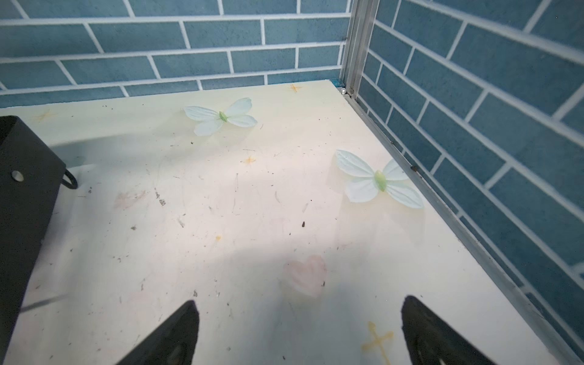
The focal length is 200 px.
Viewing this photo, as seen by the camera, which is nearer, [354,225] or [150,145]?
[354,225]

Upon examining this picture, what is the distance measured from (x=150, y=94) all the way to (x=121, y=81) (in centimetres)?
4.1

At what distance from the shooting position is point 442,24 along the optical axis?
248 mm

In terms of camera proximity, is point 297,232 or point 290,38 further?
point 290,38

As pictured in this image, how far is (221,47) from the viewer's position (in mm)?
354

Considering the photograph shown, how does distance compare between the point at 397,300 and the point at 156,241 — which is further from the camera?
the point at 156,241

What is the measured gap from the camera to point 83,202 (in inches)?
8.28

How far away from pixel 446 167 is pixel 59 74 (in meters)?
0.59

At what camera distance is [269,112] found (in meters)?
0.33

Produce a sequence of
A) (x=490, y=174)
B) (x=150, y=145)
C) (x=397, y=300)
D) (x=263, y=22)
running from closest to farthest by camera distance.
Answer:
1. (x=397, y=300)
2. (x=490, y=174)
3. (x=150, y=145)
4. (x=263, y=22)

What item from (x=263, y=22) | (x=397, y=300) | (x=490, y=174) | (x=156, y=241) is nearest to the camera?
(x=397, y=300)

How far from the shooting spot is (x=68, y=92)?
0.34 m

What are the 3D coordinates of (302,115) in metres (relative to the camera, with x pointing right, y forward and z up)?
(0.009, 0.328, 0.113)

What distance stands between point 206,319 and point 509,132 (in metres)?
0.32

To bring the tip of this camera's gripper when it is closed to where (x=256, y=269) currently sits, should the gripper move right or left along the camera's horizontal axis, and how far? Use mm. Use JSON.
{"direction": "left", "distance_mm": 33}

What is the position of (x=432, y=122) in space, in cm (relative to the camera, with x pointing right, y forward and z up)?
(18.8, 28.4, 9.0)

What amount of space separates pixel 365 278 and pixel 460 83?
23.8 cm

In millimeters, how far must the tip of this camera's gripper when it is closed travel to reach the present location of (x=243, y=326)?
80

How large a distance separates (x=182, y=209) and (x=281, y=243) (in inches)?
4.25

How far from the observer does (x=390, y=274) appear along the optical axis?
179 millimetres

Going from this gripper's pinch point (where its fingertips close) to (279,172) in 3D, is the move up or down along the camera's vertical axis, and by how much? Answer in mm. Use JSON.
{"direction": "up", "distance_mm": 71}

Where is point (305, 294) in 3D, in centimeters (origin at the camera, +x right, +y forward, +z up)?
(0.7, 16.6, -7.8)

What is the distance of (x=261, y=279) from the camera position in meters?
0.17

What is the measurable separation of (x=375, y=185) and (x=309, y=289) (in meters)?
0.14

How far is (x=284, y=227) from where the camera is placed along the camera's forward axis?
203 millimetres

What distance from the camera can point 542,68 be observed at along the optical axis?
0.568 feet

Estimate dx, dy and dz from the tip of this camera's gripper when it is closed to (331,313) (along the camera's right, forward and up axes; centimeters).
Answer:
(2.8, 6.4, -3.7)
